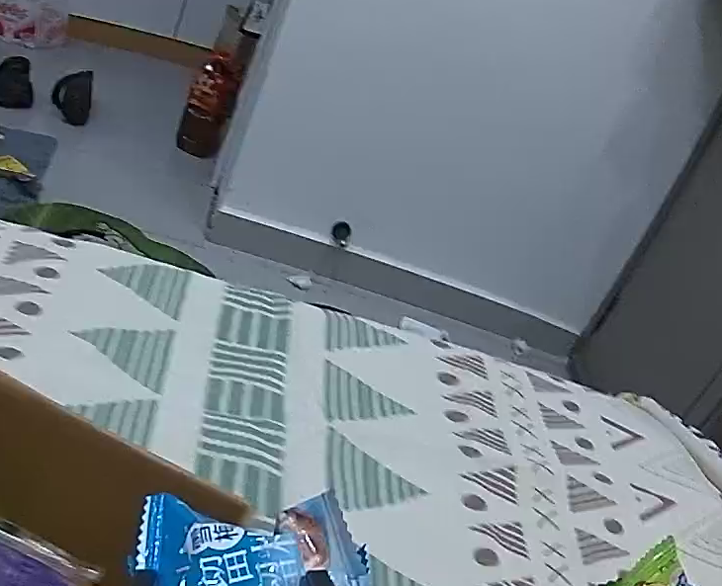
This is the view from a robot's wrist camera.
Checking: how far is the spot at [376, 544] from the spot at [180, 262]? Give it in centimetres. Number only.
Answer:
113.2
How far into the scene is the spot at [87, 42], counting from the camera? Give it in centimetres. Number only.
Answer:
241.7
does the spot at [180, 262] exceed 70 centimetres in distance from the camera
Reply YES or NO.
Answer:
YES
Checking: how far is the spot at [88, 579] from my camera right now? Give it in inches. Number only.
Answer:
12.4
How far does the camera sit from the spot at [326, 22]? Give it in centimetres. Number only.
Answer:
138.1
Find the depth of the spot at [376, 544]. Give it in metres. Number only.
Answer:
0.425
